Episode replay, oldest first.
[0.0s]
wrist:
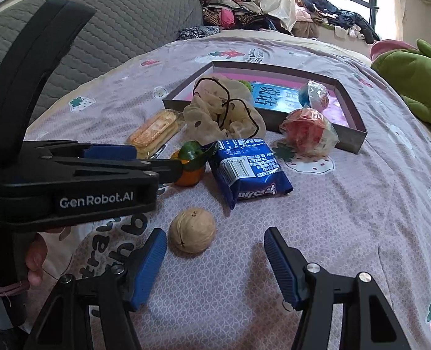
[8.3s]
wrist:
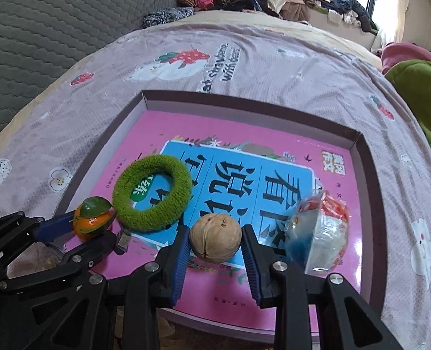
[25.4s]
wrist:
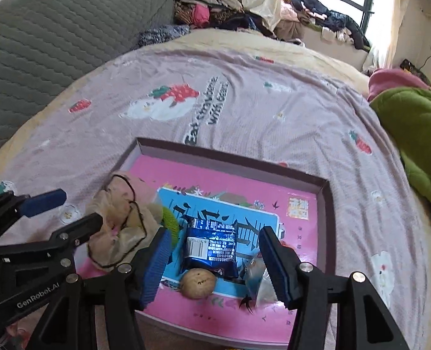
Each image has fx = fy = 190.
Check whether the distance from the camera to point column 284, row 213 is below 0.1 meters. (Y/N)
N
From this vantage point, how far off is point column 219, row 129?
roughly 0.336 meters
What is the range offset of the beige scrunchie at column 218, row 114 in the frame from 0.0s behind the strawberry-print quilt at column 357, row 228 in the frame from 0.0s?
roughly 0.088 meters
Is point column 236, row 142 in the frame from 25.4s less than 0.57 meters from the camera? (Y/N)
Y
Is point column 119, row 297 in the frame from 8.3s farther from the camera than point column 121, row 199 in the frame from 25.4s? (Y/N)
N
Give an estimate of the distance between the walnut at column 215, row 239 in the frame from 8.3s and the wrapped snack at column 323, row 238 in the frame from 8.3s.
roughly 0.067 meters
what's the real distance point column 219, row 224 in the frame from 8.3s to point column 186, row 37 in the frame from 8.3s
roughly 0.560 meters
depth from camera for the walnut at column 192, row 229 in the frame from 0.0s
roughly 0.118 meters
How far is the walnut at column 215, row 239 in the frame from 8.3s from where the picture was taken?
roughly 0.102 meters
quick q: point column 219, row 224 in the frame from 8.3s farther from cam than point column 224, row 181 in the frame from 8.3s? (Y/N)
N
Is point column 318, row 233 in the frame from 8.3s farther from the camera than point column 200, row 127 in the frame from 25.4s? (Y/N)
N
